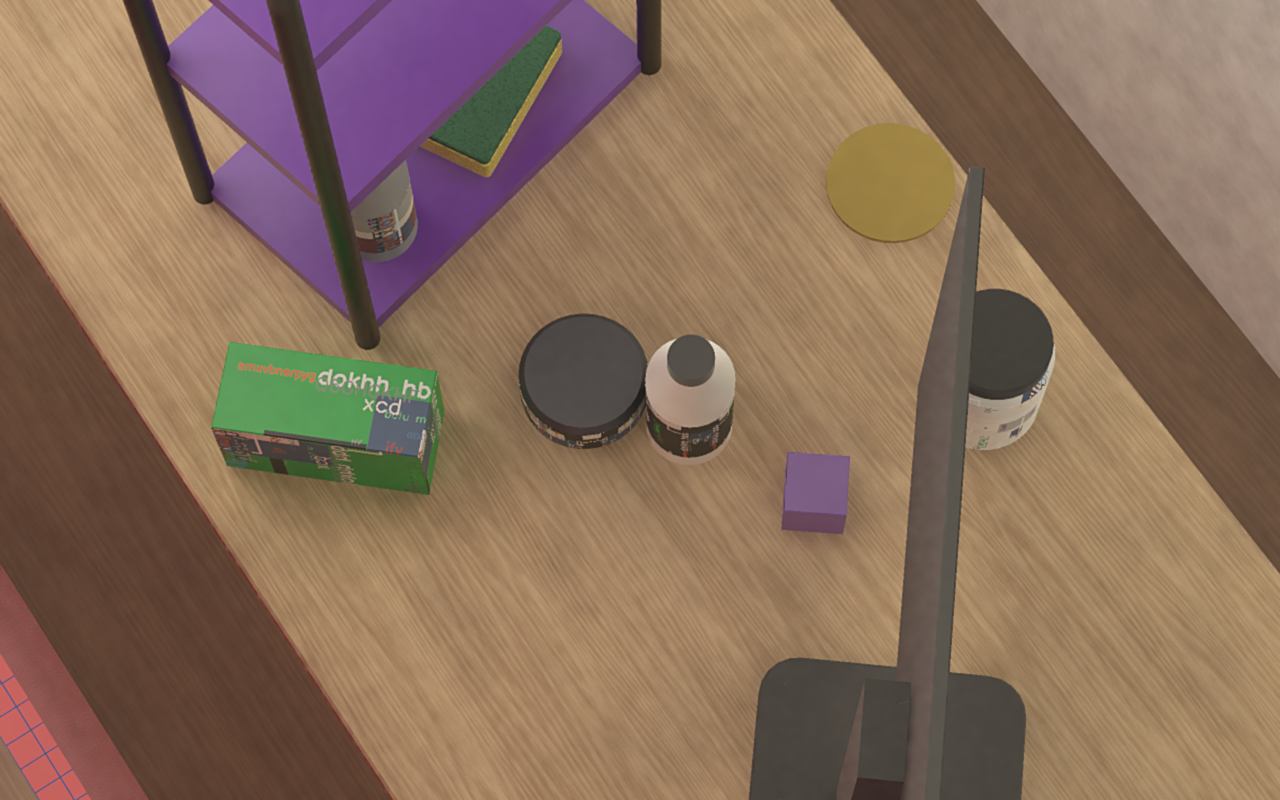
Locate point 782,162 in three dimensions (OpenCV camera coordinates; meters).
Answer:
(0.097, -0.162, 2.028)

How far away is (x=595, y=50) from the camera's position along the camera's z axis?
6.697 feet

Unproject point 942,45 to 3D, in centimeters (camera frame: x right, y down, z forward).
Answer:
(27.8, -32.6, 274.4)

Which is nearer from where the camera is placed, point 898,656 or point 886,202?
point 898,656

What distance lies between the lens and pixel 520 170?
2.011 metres

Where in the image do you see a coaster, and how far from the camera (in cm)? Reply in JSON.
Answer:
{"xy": [890, 183], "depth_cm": 201.8}

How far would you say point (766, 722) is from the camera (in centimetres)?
188.4

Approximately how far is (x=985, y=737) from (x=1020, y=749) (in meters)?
0.023

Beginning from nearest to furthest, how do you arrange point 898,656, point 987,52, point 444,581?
point 898,656 < point 444,581 < point 987,52

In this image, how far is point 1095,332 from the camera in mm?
2646

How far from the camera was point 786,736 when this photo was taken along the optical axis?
1.881 m

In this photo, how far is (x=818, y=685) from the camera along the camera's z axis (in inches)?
74.49

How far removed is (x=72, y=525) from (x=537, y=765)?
83.3cm

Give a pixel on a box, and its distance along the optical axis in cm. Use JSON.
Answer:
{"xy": [329, 418], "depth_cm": 188.5}

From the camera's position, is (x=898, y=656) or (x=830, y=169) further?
(x=830, y=169)

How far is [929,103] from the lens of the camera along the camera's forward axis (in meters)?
2.724

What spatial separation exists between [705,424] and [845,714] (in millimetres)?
204

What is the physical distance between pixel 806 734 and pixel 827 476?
0.165 metres

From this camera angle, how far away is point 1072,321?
1.987 metres
